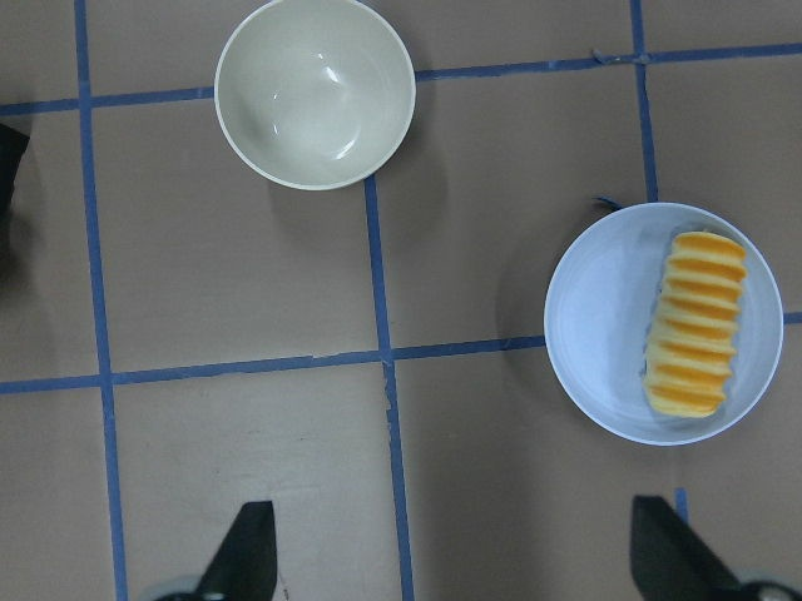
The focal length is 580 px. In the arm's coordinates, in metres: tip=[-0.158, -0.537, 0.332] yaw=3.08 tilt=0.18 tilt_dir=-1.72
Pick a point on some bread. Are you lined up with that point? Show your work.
Bread: at (694, 324)
Going straight down, the gripper lands at: (417, 397)
Error right in the image ≈ 0.221 m
Error up in the image ≈ 0.057 m
Image right, in the arm's axes = (cos(yaw), sin(yaw)) = (cos(3.08), sin(3.08)) = (-0.998, 0.062)
Image up, in the arm's axes = (-sin(yaw), cos(yaw)) = (-0.062, -0.998)
Move = error right * image right + error up * image up = 0.221 * (-0.998, 0.062) + 0.057 * (-0.062, -0.998) = (-0.224, -0.043) m
Goal = tip + move = (-0.158, -0.537) + (-0.224, -0.043) = (-0.382, -0.580) m
Length of the move = sqrt((-0.224)^2 + (-0.043)^2) = 0.228 m
Lined up (within 0.02 m)? 0.228 >= 0.02, so no
